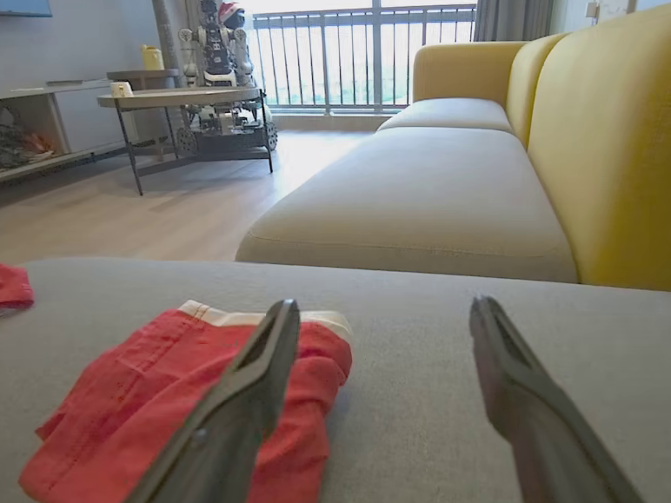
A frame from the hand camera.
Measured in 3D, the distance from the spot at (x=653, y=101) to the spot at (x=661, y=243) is 17.6 centimetres.
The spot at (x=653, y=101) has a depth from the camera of 46.8 centimetres.
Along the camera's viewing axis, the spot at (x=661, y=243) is 49.9 centimetres out.
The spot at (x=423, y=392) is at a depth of 29.6 centimetres.
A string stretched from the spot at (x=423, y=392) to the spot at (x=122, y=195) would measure 217.5 centimetres.
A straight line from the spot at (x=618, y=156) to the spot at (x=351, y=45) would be 334.0 centimetres long.
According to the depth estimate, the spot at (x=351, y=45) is 346.5 centimetres from the camera.
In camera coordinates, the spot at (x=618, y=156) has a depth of 52.5 centimetres.
